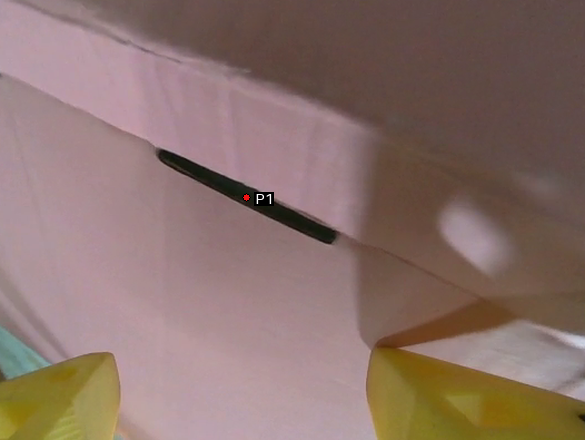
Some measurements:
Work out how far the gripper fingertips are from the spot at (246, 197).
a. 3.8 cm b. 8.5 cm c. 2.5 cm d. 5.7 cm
a.
